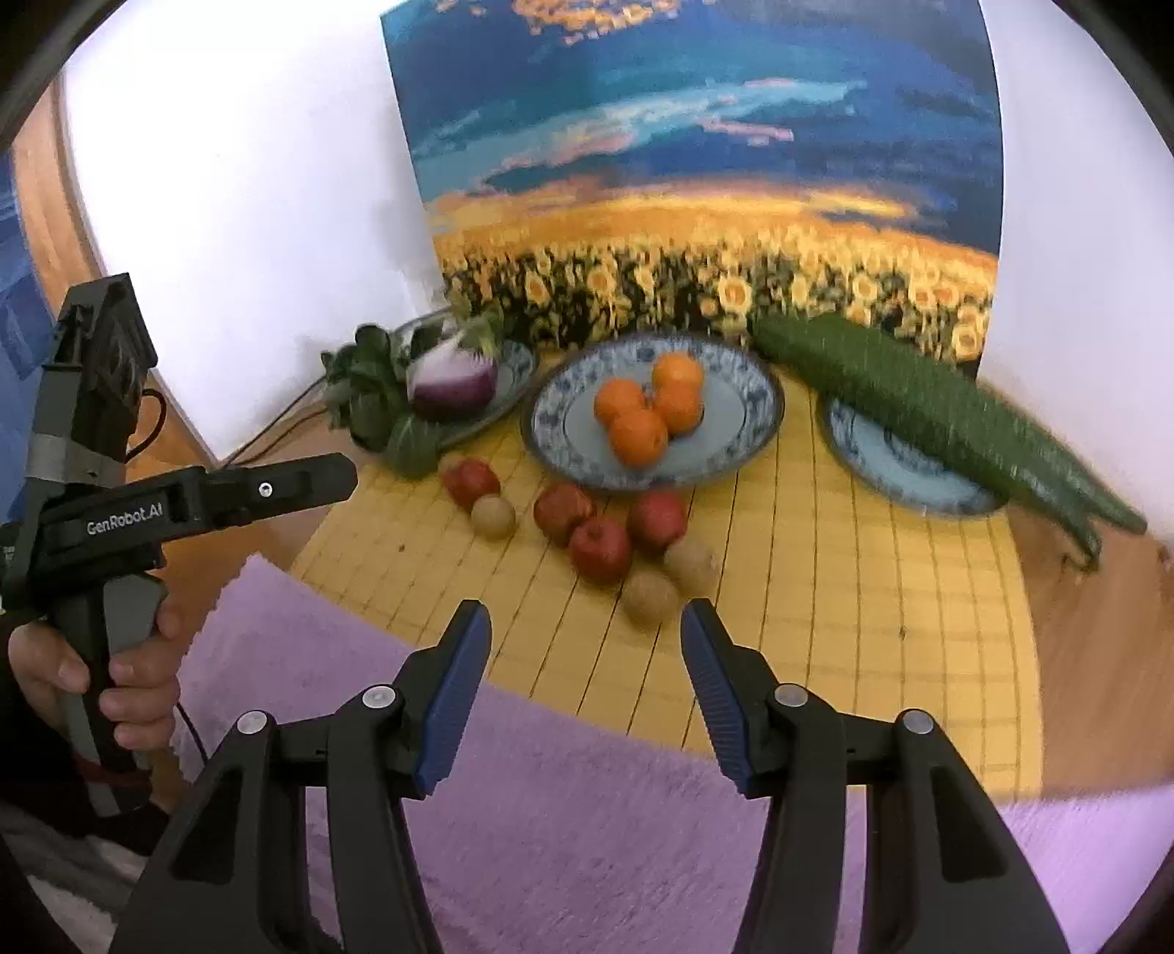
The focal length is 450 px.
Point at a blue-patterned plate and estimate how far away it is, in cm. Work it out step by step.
Position in the image: (743, 395)
Edges: (522, 428), (782, 393)
Span in pixels = sqrt((782 - 522)^2 + (428 - 393)^2) = 262 px
Real span ≈ 17.5 cm
Distance from the camera = focal length * real span / span in pixels = 450 * 17.5 / 262 = 30.1 cm
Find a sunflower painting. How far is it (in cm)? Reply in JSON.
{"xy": [662, 164], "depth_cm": 26.5}
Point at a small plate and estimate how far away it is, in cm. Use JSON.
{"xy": [894, 468], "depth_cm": 23.0}
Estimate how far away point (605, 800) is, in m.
0.145
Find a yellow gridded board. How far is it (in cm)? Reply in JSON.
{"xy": [882, 607], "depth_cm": 18.1}
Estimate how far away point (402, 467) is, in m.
0.305
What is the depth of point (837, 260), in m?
0.264
